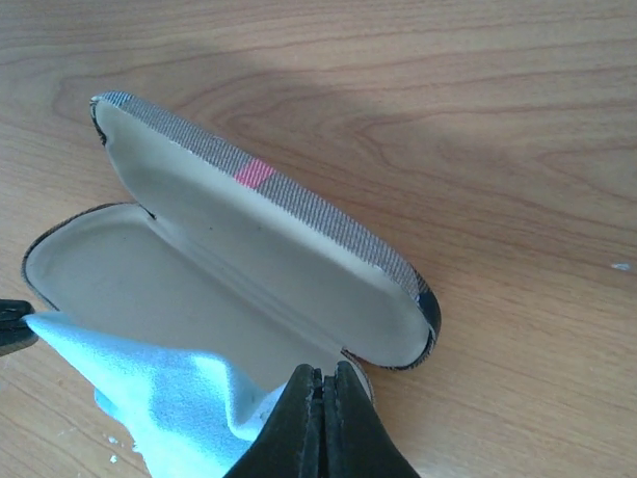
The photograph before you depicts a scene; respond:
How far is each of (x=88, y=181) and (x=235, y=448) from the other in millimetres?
173

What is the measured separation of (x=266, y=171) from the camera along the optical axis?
0.128m

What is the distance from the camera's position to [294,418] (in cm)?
6.7

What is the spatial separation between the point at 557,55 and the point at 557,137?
0.030 m

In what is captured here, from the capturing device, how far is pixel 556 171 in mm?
141

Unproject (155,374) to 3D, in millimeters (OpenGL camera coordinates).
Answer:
(-50, -42, -125)

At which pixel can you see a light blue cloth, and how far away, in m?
[160, 397], 0.125 m

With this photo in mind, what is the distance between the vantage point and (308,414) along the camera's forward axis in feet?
0.226

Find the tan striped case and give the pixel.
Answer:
[266, 251]

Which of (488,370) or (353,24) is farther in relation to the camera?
(353,24)

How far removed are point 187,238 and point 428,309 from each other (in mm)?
129

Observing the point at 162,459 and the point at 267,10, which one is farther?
the point at 267,10

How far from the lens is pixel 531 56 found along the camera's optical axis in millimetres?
146

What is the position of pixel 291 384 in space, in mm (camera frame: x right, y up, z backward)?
(-5, -28, -79)

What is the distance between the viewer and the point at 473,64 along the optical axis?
15.3cm

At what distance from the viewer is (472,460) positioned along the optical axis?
5.67 inches

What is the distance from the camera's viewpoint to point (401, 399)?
0.154m

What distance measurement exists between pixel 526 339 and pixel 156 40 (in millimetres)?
223

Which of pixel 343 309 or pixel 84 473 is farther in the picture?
pixel 84 473
